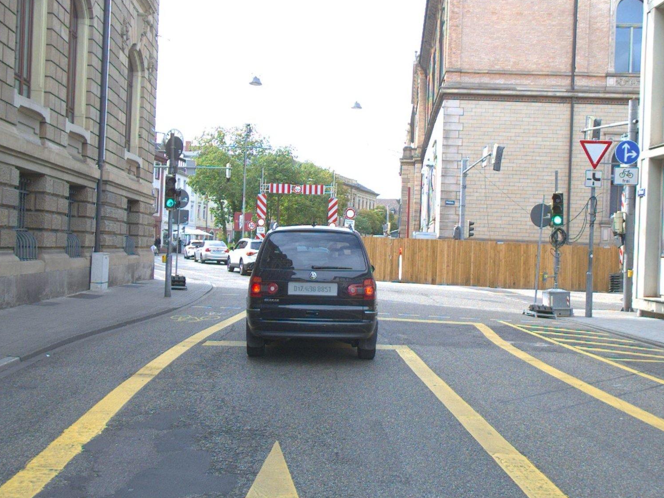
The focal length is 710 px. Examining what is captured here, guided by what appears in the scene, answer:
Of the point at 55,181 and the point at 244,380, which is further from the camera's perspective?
the point at 55,181

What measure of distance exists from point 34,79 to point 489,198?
26.9 meters

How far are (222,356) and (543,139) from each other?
32.0m

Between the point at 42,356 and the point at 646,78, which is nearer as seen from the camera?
the point at 42,356

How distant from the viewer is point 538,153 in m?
38.1

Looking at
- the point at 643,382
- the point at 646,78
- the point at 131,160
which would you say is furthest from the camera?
the point at 131,160

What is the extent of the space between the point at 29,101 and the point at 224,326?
619 cm

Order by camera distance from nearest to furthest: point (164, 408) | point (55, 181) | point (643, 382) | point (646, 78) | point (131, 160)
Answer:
point (164, 408) < point (643, 382) < point (55, 181) < point (646, 78) < point (131, 160)

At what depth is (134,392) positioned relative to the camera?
7200mm

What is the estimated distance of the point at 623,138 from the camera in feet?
73.5

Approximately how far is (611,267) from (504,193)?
7287 mm

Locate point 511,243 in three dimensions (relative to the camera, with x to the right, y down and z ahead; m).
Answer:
(8.26, -0.22, 33.01)

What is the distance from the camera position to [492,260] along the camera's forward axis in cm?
3305

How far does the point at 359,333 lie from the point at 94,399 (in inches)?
130

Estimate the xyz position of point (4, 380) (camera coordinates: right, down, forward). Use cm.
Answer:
(-354, 135, 767)

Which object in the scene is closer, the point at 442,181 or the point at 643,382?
the point at 643,382

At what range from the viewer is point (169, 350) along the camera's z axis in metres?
9.85

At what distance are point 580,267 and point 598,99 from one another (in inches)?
402

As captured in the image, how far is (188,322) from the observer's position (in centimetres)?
1346

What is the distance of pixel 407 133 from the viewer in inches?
2708

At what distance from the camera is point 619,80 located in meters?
38.0

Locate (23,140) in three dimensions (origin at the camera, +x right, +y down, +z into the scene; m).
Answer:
(-6.14, -2.05, 14.10)

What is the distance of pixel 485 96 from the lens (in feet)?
125
